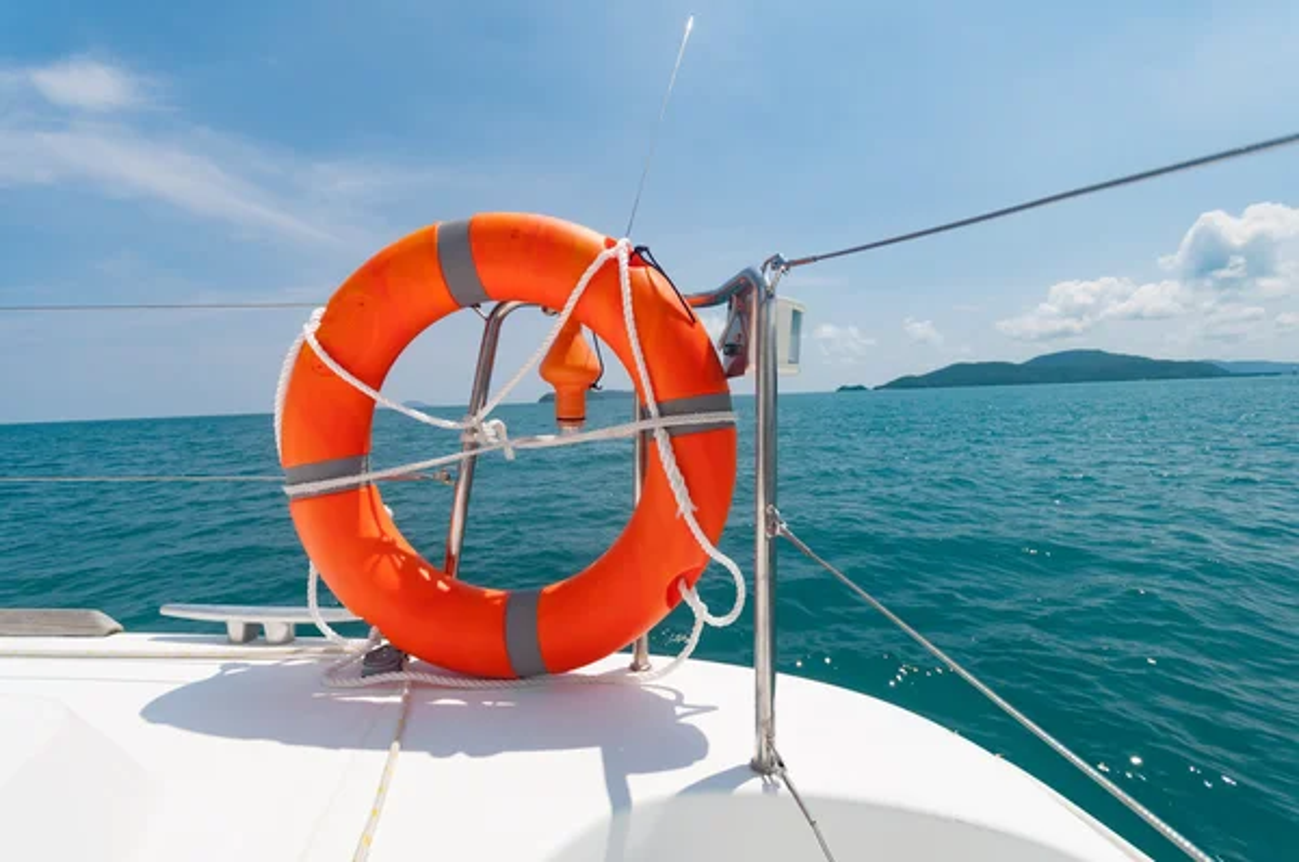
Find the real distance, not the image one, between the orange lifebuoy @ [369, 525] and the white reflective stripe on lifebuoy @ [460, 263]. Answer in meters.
0.446m

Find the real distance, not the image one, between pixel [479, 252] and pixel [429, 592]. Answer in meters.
0.542m

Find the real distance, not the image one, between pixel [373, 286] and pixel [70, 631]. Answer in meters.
0.845m

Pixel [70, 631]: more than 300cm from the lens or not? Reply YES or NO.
NO

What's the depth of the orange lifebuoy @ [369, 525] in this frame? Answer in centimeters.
119.1cm

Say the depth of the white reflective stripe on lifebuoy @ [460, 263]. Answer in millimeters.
1143mm

